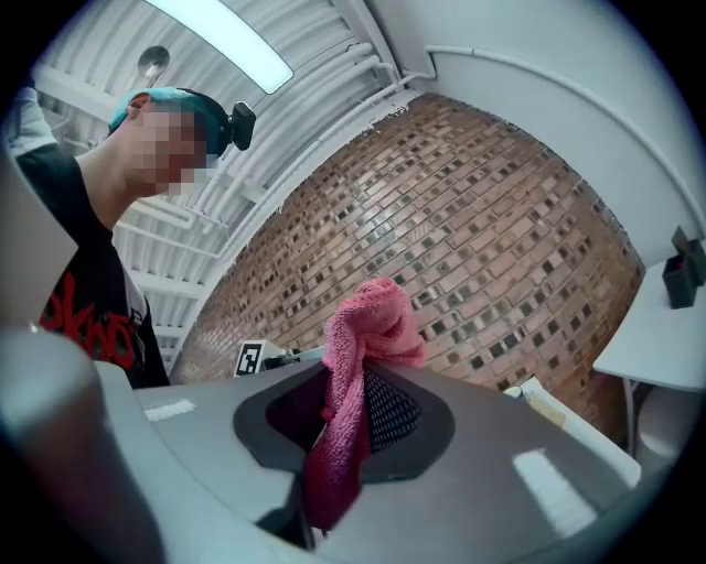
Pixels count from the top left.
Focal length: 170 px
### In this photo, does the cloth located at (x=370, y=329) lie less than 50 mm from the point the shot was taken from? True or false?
False.

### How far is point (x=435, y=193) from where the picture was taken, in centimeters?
67.1 cm.

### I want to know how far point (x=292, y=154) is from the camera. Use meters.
1.315 m.

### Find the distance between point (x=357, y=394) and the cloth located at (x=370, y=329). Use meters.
0.042 m.

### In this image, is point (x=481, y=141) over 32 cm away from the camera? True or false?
True.

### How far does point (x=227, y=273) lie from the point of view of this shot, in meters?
1.480 m.

